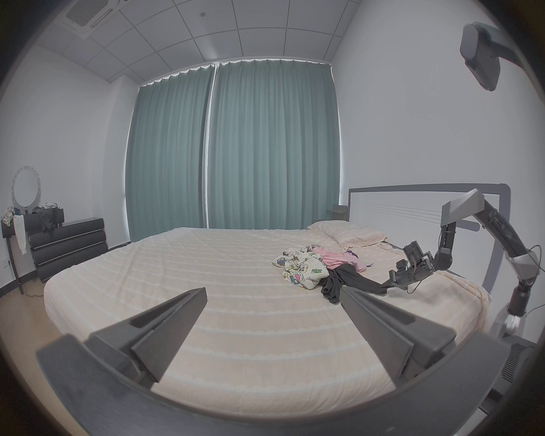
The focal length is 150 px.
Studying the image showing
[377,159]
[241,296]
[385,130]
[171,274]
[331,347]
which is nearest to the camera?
[331,347]

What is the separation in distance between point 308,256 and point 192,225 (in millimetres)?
1792

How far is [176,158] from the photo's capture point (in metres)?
1.775

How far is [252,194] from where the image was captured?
187.4cm

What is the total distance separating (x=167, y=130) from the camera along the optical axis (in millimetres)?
1703

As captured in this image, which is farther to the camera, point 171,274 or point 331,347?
point 171,274

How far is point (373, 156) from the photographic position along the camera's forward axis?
3.638ft

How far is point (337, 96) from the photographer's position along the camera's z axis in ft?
5.294

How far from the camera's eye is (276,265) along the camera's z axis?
0.733 m

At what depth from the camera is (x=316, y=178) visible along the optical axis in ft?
6.156

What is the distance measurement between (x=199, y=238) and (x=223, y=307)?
890 millimetres

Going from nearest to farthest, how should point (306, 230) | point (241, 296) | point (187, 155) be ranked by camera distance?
point (241, 296)
point (306, 230)
point (187, 155)

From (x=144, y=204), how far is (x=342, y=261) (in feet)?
8.689

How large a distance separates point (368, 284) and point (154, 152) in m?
2.785

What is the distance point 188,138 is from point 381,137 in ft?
7.460

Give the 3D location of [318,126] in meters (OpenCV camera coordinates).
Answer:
(0.636, -1.244, 1.750)

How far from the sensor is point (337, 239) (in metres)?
1.017

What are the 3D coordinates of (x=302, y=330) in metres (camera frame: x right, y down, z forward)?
(0.084, 0.306, 0.338)

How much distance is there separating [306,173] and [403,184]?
1.207 m

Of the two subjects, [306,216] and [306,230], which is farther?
[306,216]

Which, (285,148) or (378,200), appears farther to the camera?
(285,148)

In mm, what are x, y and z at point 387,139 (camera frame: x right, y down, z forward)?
(926, -627, 899)

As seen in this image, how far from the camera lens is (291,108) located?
170.8cm
